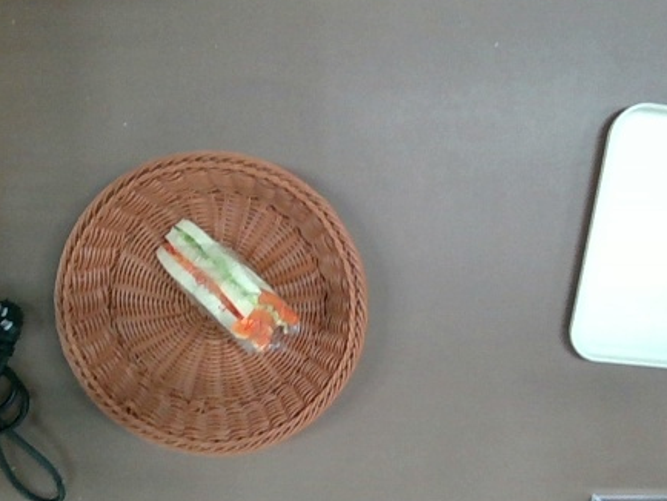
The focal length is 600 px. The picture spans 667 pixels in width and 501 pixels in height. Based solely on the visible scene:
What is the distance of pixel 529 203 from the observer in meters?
0.628

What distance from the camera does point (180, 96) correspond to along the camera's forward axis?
0.593 meters

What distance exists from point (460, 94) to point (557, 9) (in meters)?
0.122

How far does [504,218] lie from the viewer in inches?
24.73

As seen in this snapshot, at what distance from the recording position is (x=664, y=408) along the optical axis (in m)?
0.661

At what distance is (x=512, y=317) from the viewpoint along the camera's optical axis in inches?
25.17

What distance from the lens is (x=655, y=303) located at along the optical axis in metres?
0.647

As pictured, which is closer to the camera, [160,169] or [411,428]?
[160,169]

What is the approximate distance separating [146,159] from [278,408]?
0.283m

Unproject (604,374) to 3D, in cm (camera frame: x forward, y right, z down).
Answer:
(65.3, 29.7, 13.6)

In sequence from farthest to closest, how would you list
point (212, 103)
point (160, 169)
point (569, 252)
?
point (569, 252) → point (212, 103) → point (160, 169)

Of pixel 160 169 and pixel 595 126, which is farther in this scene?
pixel 595 126

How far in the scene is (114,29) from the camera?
584 mm

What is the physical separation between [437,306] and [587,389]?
195mm

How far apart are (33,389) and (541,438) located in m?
0.557

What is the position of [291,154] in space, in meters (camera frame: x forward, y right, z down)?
(0.606, -0.043, -0.095)

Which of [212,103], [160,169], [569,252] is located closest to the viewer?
[160,169]

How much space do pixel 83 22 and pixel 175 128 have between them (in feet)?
0.426

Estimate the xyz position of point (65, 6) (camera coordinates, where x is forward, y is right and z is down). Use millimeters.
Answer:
(579, -256, -232)

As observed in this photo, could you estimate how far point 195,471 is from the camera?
0.631 m

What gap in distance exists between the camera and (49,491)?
62.2 centimetres

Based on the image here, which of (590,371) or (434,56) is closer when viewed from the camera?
(434,56)

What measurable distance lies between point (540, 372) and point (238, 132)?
1.337ft
